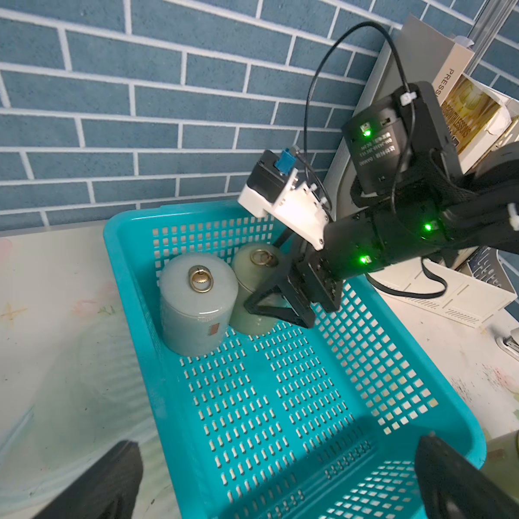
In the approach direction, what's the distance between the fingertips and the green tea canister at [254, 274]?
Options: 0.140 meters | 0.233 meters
0.233 meters
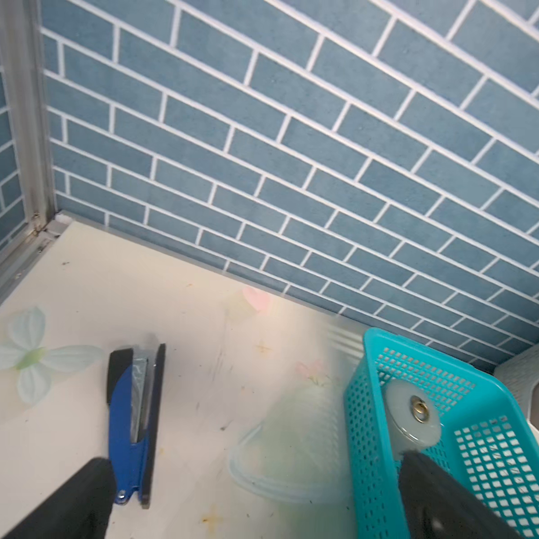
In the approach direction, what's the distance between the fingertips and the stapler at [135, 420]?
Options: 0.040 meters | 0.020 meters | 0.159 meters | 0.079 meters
0.159 meters
